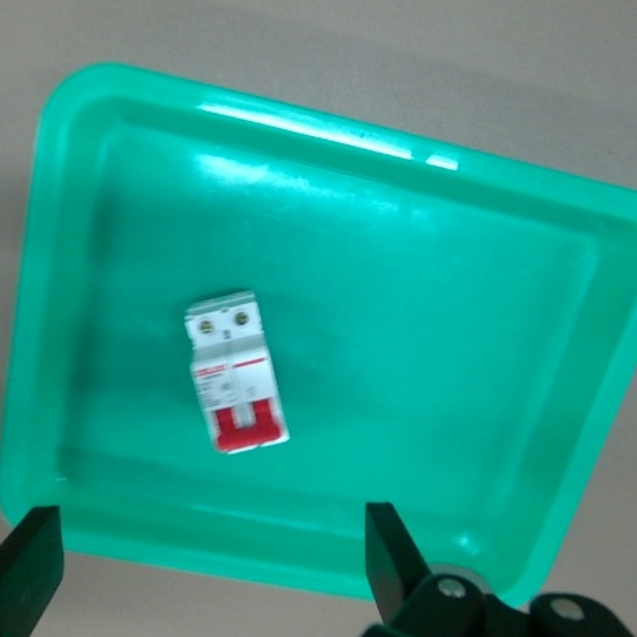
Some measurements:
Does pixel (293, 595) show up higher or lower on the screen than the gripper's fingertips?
Lower
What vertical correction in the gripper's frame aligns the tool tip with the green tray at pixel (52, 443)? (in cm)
Down 3.2cm
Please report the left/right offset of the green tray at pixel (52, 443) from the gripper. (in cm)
Left 10.6cm
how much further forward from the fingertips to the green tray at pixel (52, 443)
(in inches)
6.1in
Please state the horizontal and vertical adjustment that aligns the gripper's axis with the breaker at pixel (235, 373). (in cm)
Right 0.6cm and up 2.4cm
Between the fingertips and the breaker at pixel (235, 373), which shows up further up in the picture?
The breaker at pixel (235, 373)
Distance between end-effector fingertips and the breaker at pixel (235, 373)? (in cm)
9.8cm
